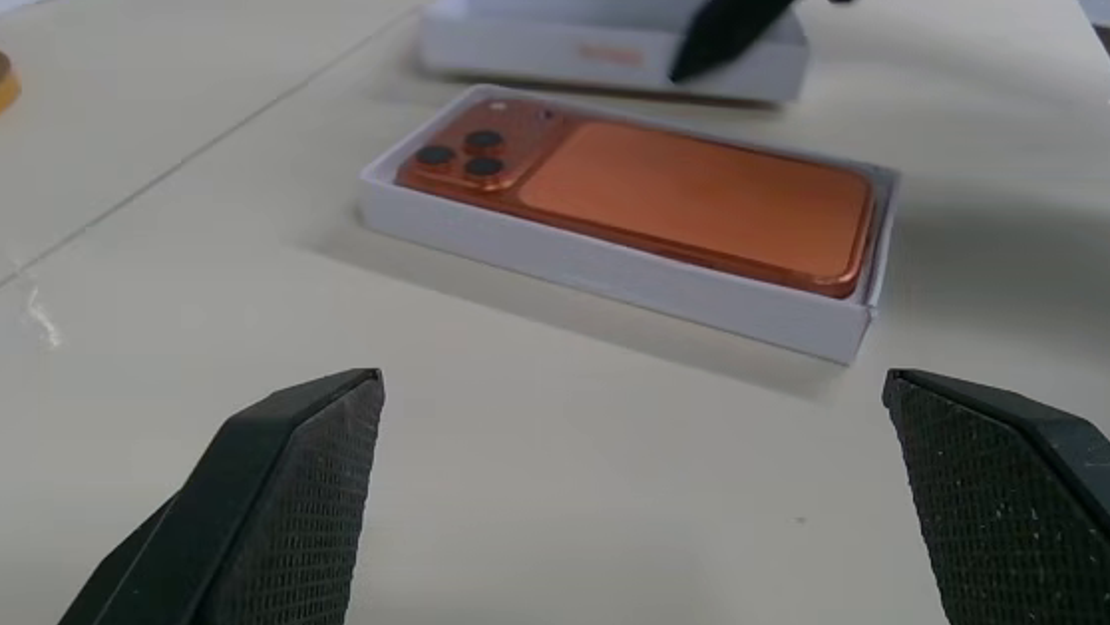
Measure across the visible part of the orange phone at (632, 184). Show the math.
Real span ~ 15.6 cm
Edges: (426, 137), (868, 239)
Span in the image = sqrt((868 - 426)**2 + (239 - 137)**2) = 454 px
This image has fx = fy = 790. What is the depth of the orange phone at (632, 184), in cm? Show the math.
Distance = focal length * real span / span in the image = 790 * 15.6 / 454 = 27.1 cm
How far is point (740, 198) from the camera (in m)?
0.263
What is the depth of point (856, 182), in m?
0.273
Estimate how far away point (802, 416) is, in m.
0.210
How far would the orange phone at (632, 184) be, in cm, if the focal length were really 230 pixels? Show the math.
Distance = focal length * real span / span in the image = 230 * 15.6 / 454 = 7.9 cm
